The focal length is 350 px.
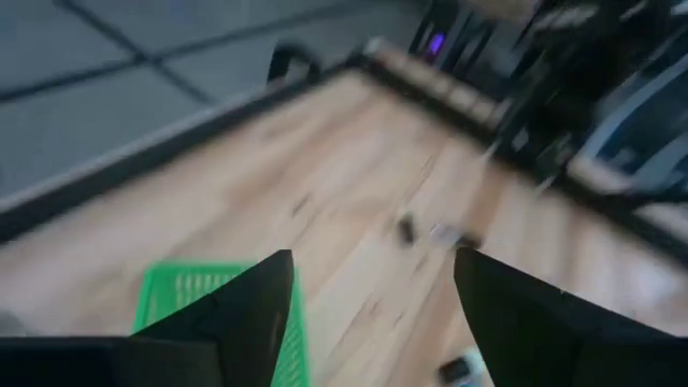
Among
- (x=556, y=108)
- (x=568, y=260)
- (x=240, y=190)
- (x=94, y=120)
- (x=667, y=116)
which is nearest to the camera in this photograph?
(x=240, y=190)

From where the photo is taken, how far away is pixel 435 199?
494mm

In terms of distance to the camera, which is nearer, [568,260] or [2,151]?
[568,260]

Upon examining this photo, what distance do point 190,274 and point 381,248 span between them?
0.696ft

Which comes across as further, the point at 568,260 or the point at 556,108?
the point at 556,108

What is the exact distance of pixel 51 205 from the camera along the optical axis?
1.021ft

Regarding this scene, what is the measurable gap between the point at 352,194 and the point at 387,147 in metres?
0.129

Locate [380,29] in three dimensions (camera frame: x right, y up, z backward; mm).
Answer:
(322, 1608, -3336)

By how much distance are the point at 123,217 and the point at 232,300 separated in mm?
325

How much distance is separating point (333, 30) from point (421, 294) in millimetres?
3059

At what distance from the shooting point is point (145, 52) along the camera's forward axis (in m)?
2.030

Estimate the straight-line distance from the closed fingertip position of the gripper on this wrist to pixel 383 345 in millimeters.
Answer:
248

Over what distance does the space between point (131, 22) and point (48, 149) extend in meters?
1.237

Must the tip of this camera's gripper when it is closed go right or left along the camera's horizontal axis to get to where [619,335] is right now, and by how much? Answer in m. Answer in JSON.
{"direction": "right", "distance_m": 0.035}

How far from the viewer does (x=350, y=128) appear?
21.64 inches

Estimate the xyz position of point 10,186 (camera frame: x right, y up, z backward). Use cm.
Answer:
(-122.6, 3.7, -125.6)

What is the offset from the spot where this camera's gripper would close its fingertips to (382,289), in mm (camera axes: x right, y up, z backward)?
(28, -79, -258)

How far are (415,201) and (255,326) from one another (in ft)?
1.386

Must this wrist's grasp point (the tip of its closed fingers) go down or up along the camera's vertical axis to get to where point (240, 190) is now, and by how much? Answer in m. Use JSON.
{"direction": "up", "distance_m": 0.026}

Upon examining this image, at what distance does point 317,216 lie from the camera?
0.409 meters

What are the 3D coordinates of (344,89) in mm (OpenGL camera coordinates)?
(-4, 192, -624)

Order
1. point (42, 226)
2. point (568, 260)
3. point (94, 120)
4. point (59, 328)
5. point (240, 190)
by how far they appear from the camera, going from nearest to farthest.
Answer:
point (59, 328), point (42, 226), point (240, 190), point (568, 260), point (94, 120)

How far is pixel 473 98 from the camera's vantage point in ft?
2.389

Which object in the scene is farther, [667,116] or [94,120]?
[94,120]

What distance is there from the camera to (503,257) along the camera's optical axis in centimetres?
45.6

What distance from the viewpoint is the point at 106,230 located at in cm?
31.9

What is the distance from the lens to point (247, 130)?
18.62 inches
